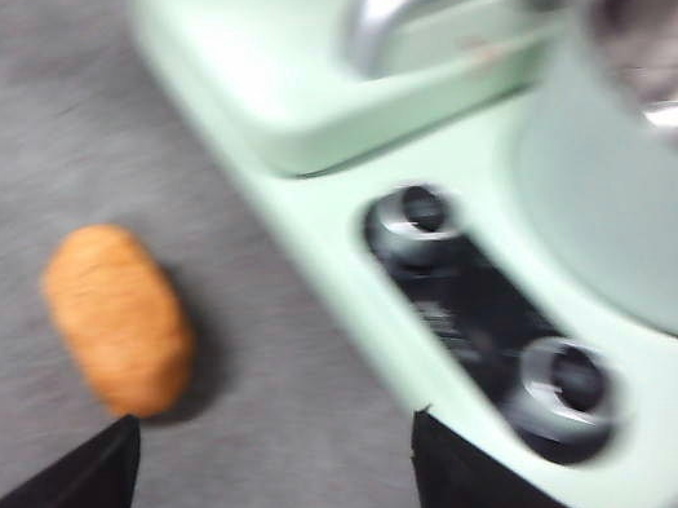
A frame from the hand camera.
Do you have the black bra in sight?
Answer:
no
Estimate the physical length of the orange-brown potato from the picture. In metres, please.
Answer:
0.094
